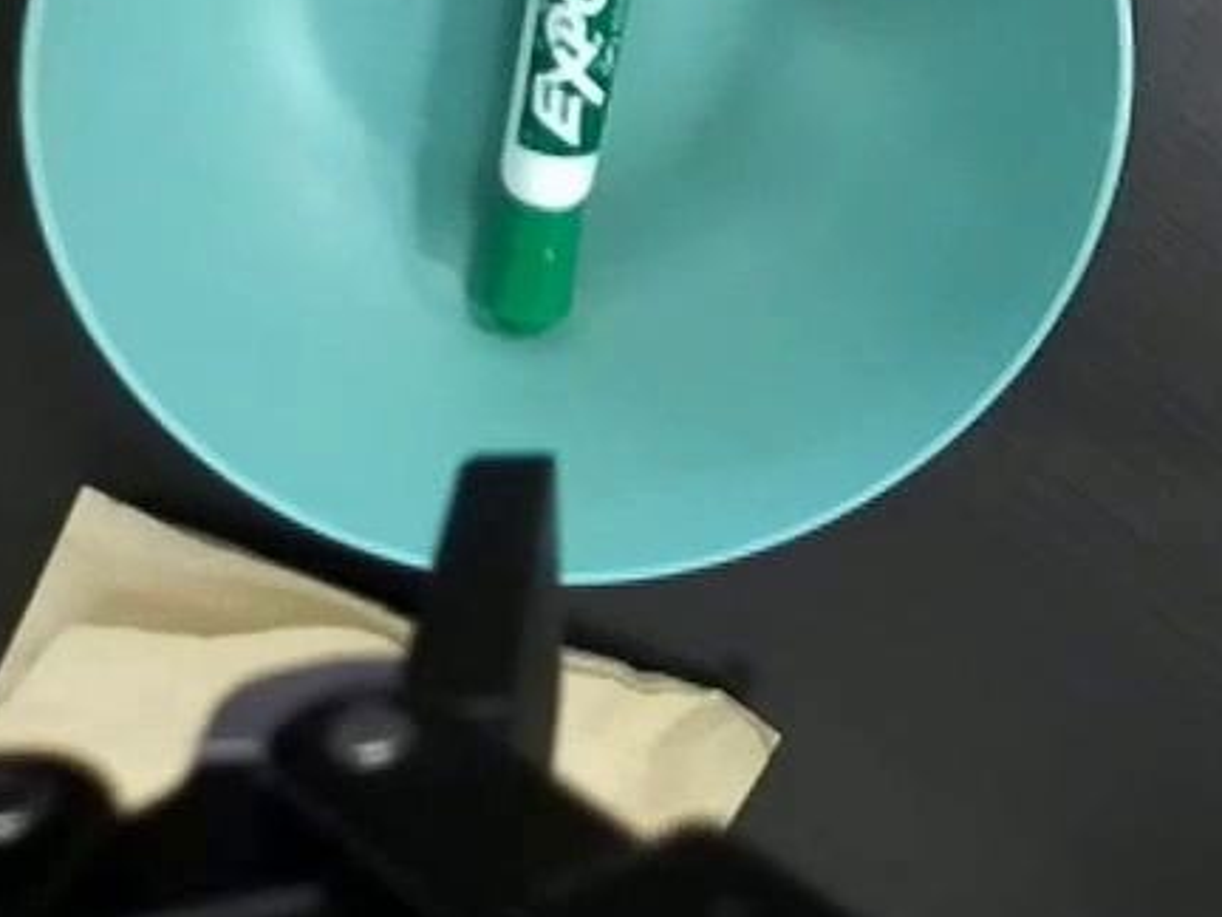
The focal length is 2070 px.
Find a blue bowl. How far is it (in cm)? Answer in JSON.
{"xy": [875, 77], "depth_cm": 38.6}
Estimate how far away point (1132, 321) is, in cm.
43.8
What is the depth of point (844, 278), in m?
0.386
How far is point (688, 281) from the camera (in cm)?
40.0
